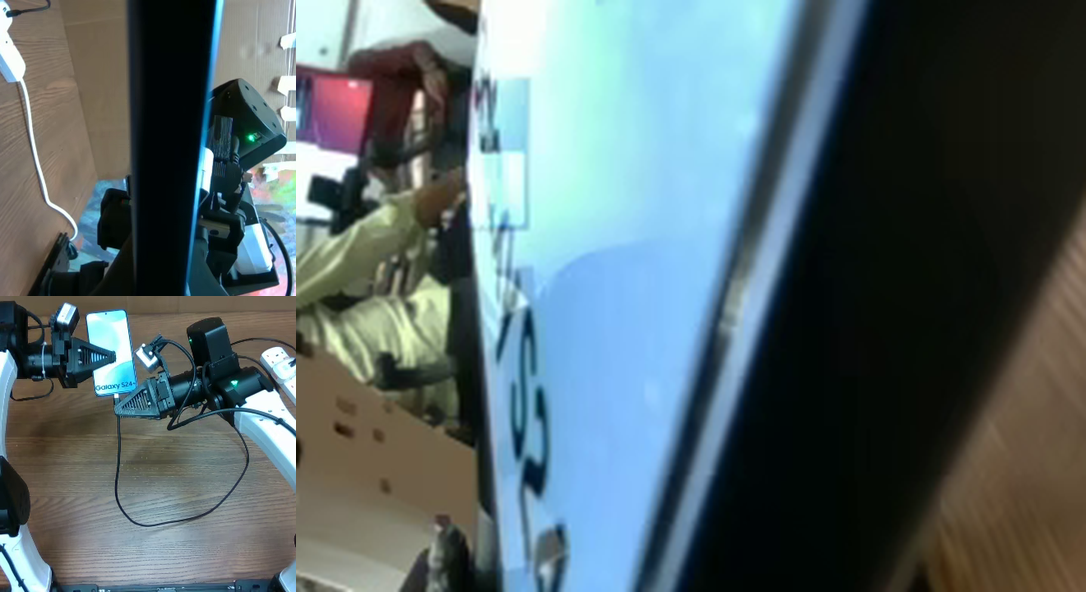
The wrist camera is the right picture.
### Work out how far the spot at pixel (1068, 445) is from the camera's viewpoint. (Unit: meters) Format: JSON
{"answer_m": 0.455}

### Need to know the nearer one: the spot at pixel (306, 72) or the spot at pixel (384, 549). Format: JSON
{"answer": "spot at pixel (384, 549)"}

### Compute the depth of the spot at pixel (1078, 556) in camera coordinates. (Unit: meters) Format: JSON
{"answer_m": 0.442}

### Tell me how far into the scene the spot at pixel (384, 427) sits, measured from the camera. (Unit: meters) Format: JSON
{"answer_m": 0.344}

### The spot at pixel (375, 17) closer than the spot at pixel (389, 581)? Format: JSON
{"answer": false}

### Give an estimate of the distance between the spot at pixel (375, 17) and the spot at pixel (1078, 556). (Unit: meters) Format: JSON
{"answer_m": 3.579}

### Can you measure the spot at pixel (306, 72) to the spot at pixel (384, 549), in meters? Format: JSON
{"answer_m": 3.328}

